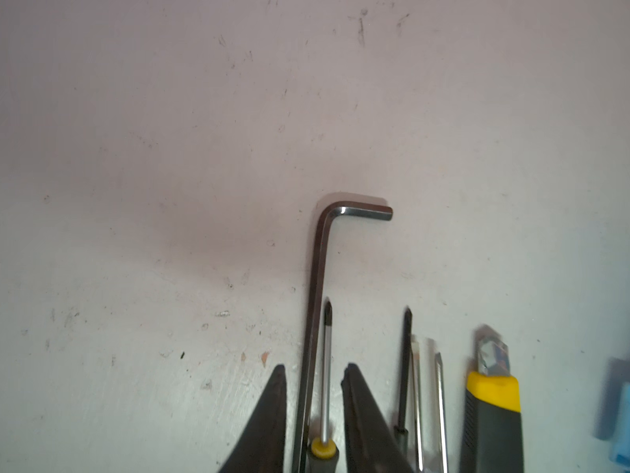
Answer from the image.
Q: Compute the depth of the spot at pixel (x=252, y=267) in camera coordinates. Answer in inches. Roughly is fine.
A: Measured from the camera, the spot at pixel (x=252, y=267) is 6 in away.
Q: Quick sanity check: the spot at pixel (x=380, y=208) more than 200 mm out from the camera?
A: No
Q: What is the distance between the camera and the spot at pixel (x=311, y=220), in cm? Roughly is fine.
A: From the lens, the spot at pixel (x=311, y=220) is about 16 cm away.
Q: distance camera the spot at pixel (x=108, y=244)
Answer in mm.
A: Seen from the camera, the spot at pixel (x=108, y=244) lies at a depth of 150 mm.
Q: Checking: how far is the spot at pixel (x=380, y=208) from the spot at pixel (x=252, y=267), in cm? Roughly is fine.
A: The direct distance between the spot at pixel (x=380, y=208) and the spot at pixel (x=252, y=267) works out to 8 cm.
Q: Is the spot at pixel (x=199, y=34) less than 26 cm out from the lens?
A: Yes
